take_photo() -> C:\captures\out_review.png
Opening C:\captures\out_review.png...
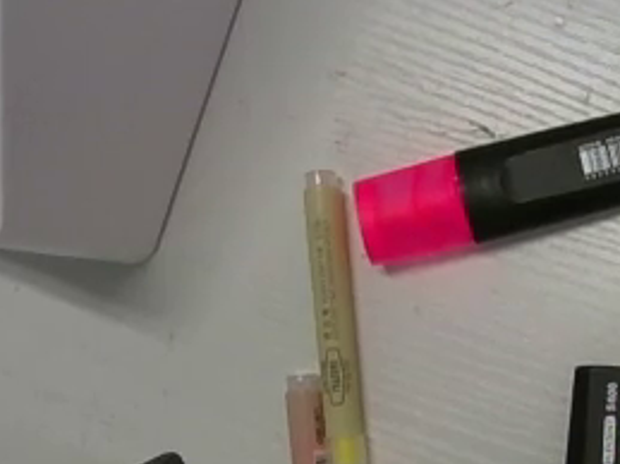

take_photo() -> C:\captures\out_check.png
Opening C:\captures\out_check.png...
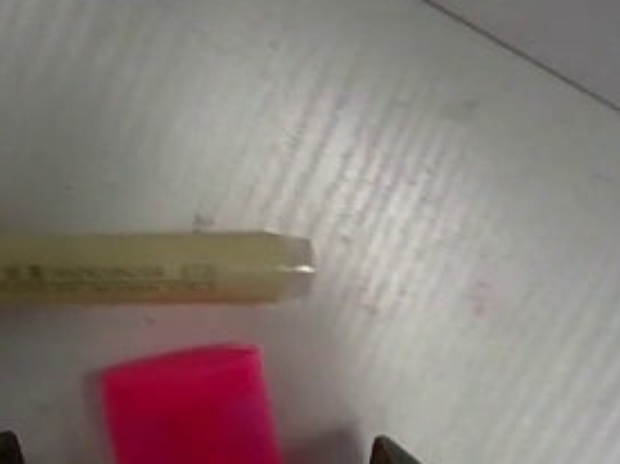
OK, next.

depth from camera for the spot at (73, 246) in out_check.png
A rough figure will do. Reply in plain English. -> I'd estimate 14cm.
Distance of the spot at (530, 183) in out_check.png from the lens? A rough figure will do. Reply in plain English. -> I'd estimate 16cm.
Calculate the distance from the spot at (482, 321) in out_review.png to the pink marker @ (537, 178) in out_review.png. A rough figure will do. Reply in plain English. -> Around 5cm.
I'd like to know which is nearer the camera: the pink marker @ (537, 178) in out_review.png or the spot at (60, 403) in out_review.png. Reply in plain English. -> The pink marker @ (537, 178) in out_review.png is closer to the camera.
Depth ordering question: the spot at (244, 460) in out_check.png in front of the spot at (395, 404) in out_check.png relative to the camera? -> Yes.
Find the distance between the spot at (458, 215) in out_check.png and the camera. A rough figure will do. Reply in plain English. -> The spot at (458, 215) in out_check.png sits about 15cm away.
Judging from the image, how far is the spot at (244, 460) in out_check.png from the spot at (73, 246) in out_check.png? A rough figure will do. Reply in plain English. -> About 4cm apart.
